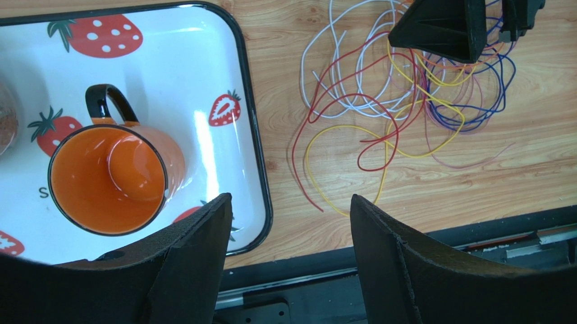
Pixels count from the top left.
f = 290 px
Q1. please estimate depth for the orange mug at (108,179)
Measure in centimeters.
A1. Maybe 29.4 centimeters.

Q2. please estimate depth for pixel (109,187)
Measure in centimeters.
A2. Maybe 28.9 centimeters.

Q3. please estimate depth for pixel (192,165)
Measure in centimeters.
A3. Maybe 31.9 centimeters.

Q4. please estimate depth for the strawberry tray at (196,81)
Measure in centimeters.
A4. Maybe 30.6 centimeters.

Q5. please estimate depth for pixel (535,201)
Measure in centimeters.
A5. Maybe 40.1 centimeters.

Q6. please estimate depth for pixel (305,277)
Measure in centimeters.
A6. Maybe 36.9 centimeters.

